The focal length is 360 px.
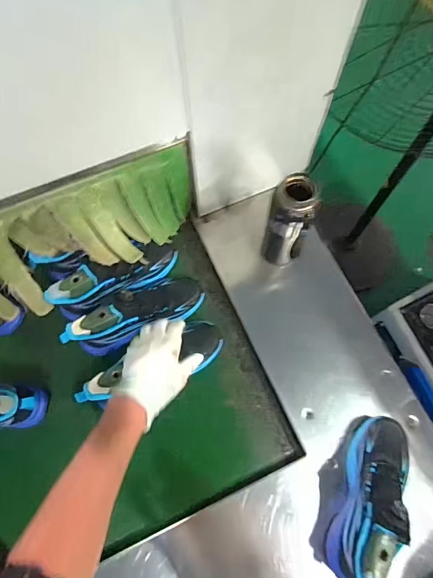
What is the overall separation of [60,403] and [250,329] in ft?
1.363

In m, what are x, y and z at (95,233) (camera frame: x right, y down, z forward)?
(-0.228, -0.105, 0.682)

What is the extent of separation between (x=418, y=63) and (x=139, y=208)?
2.079ft

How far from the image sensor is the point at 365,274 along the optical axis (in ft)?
4.785

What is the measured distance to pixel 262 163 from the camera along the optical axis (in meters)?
0.771

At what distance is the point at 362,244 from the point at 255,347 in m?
0.894

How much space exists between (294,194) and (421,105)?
0.428 m

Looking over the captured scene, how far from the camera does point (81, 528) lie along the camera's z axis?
349mm

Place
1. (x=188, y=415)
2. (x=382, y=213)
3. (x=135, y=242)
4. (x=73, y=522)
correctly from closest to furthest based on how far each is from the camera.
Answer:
(x=73, y=522) < (x=188, y=415) < (x=135, y=242) < (x=382, y=213)

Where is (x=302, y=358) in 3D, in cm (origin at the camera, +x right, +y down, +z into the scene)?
(17.7, 14.3, 74.4)

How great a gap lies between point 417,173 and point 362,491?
0.994m

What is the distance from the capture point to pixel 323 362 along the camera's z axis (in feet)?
2.413

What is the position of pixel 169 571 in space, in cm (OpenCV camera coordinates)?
(-8.0, 47.8, 61.2)

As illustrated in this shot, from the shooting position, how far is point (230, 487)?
2.182 feet

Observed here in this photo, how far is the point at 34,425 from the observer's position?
2.252 ft

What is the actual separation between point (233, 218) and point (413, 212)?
727 mm

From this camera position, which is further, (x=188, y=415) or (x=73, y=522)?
(x=188, y=415)

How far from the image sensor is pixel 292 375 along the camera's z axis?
735 millimetres

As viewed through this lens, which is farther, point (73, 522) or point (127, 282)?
point (127, 282)

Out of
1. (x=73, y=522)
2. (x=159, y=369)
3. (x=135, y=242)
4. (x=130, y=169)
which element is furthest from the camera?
(x=135, y=242)

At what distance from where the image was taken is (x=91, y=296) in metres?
0.702

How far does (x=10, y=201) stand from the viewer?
0.584m

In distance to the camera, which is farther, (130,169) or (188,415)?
(188,415)
